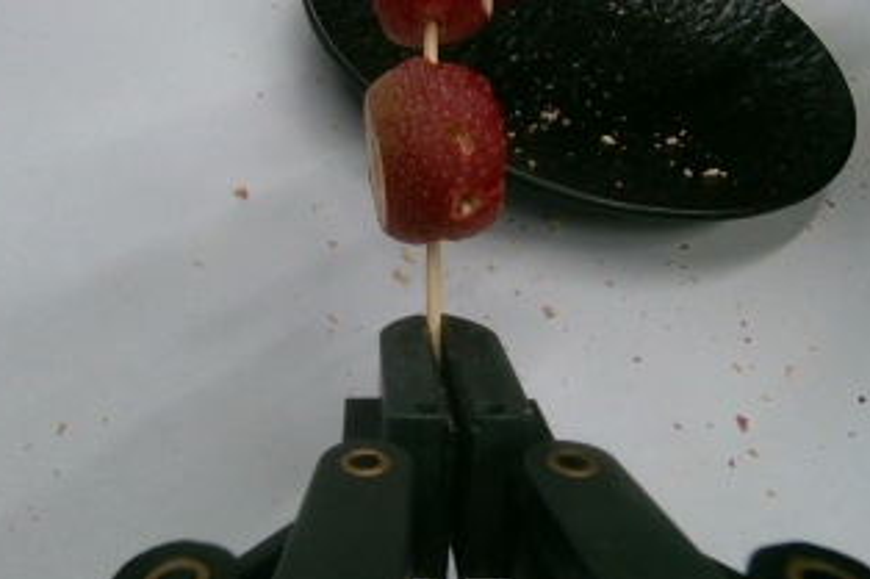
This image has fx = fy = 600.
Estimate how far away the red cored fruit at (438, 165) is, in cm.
8.5
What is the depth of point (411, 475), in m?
0.069
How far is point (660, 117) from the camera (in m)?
0.218
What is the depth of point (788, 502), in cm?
14.9
